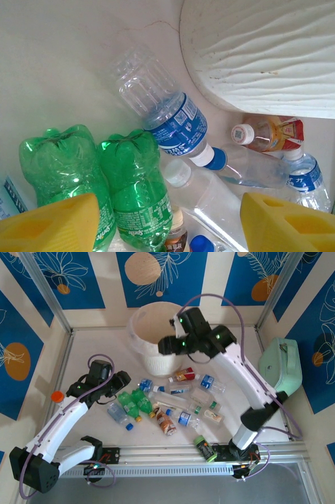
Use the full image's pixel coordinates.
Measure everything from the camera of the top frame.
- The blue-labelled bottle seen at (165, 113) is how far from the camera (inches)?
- 9.0 inches
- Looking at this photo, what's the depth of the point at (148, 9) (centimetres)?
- 27.3 centimetres
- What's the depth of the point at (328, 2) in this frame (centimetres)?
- 14.9 centimetres
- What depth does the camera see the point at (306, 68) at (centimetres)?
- 18.3 centimetres
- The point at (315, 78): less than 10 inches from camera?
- Yes
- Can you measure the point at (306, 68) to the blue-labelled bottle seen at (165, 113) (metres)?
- 0.131 metres
